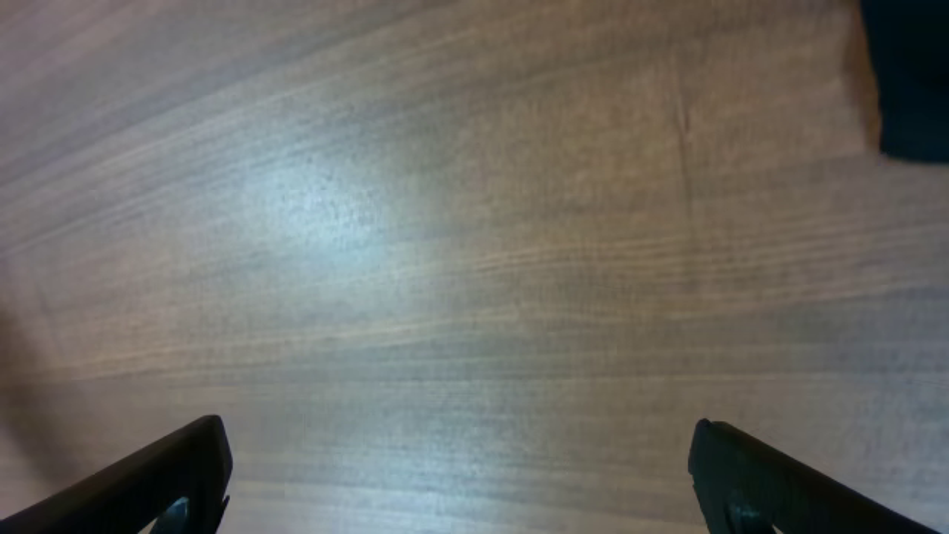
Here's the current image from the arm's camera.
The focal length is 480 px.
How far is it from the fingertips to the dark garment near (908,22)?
19.1 centimetres.
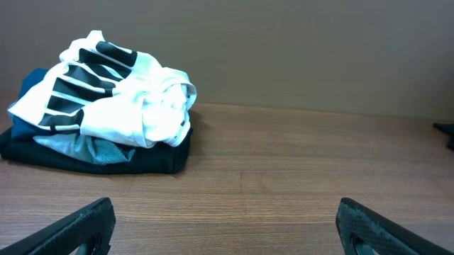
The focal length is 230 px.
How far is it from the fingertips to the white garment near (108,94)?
31.5 centimetres.
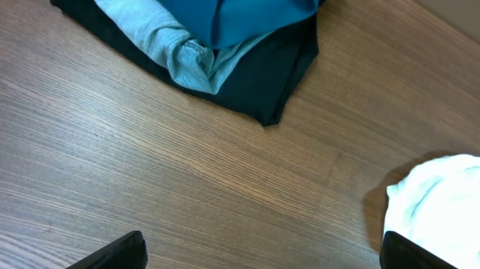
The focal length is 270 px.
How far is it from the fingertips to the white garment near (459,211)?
35.8 centimetres.
